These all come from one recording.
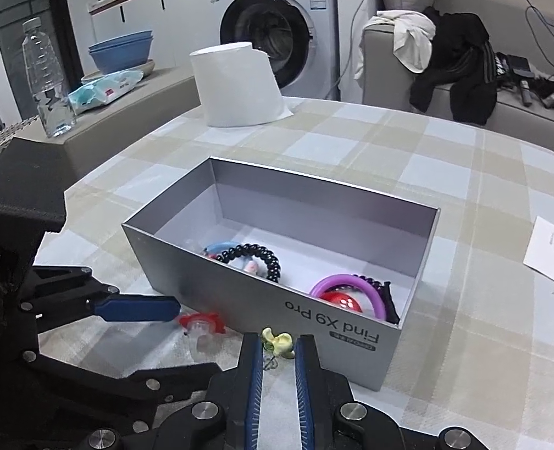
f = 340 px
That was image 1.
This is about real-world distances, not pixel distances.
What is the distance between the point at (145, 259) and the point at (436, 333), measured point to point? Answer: It comes to 0.199 m.
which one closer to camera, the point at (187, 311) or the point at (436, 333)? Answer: The point at (436, 333) is in front.
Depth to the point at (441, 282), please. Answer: Somewhere near 0.225 m.
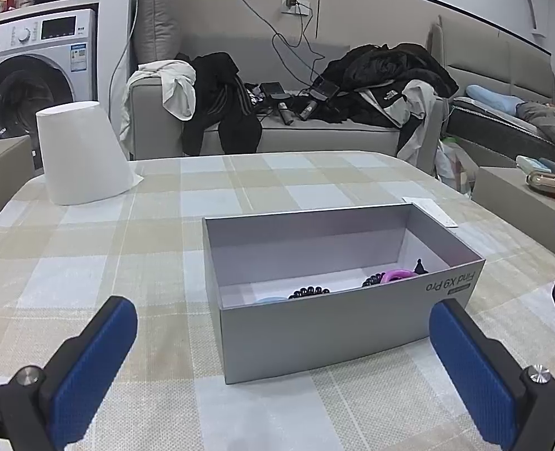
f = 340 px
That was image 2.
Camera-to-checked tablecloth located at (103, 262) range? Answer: Somewhere near 0.286 m.
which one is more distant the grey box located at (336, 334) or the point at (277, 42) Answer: Farther: the point at (277, 42)
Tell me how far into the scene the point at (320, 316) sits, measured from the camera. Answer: That's 0.180 m.
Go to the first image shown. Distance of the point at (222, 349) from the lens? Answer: The camera is 0.200 m from the point at (222, 349).
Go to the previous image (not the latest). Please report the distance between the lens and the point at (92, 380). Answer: About 0.115 m from the camera.
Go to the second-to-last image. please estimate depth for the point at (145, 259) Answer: Around 0.218 m.
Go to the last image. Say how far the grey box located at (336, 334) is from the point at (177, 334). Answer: ~0.109 m
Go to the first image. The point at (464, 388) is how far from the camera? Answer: About 0.159 m from the camera.
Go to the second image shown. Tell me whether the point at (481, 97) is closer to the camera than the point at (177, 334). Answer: No
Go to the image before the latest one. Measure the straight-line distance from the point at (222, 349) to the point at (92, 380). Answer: About 0.096 m, straight-line.
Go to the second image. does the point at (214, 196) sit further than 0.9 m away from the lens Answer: No
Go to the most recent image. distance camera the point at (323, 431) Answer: Roughly 0.163 m from the viewpoint.
